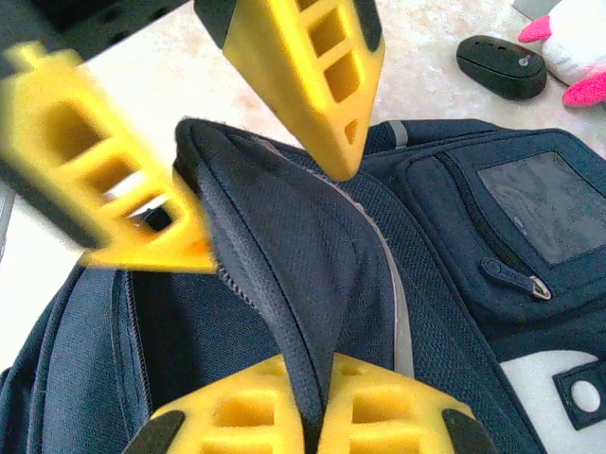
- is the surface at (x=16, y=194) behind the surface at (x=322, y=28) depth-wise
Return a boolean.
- False
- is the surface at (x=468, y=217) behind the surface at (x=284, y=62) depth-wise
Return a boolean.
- True
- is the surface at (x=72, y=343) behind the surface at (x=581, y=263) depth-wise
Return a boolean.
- False
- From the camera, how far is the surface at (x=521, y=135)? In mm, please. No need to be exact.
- 271 millimetres
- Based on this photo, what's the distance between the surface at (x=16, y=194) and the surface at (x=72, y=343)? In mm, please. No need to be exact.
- 106 millimetres
